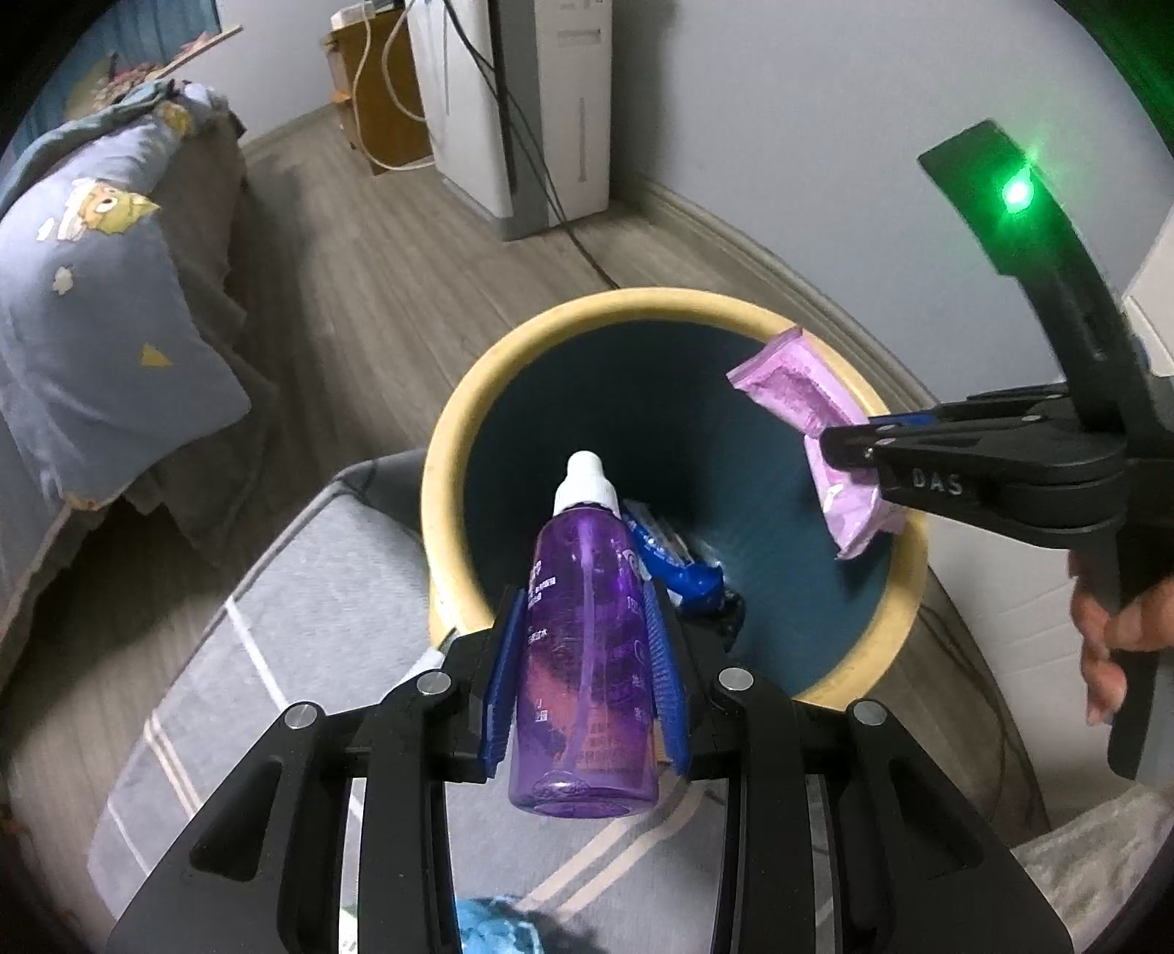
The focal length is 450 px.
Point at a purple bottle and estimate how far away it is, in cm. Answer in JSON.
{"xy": [585, 759], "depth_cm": 7.3}
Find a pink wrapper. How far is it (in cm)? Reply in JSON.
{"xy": [789, 379], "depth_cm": 19.9}
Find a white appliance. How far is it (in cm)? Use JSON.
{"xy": [556, 104], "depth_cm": 53.1}
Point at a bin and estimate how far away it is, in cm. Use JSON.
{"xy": [621, 376], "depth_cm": 29.8}
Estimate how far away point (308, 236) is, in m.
0.808
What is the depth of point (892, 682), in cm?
38.0
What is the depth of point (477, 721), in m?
0.069
